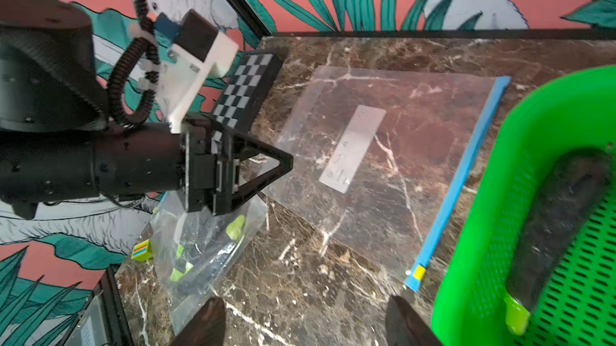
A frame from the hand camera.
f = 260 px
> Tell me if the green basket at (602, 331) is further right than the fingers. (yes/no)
Yes
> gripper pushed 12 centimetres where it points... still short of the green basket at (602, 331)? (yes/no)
No
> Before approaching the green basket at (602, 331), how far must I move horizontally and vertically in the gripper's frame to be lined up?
Right 23.6 centimetres; down 11.7 centimetres
